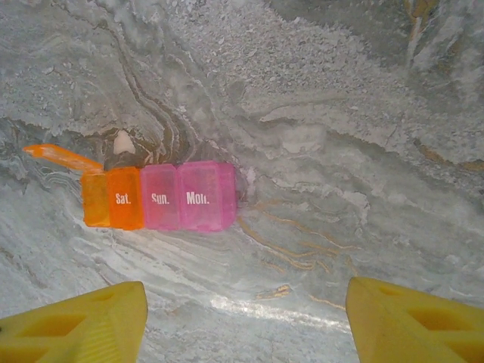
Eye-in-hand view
Query: To keep clear of the small pale pill @ x=123, y=141, which way should the gripper head, right or left, from the camera's view?
Result: right
Query: Which side of the image has the containers @ x=160, y=197 in it, left or right?
Result: left
Query: After exchanging the two side halves of this picture, would the left half contain the small pale pill @ x=123, y=141?
Result: no
